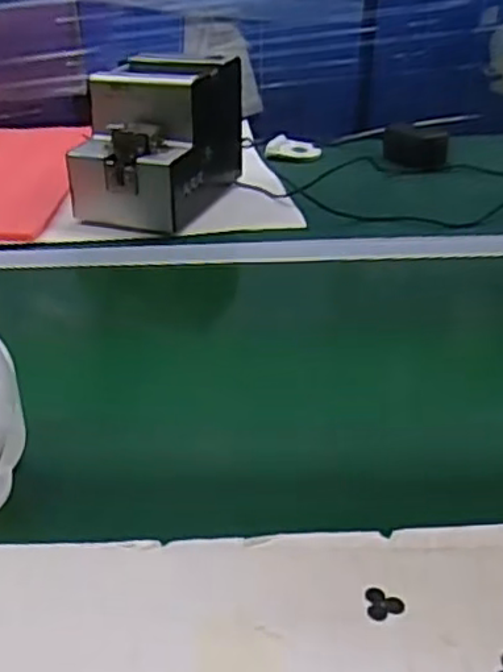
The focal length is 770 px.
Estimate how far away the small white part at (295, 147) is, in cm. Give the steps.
Edges: (265, 145), (322, 151)
Real size ≈ 7.7 cm
Size in pixels = √((322 - 265)² + (151 - 145)²) = 57 px
Distance from the camera = focal length · real size / size in pixels = 770 · 7.7 / 57 = 104.0 cm
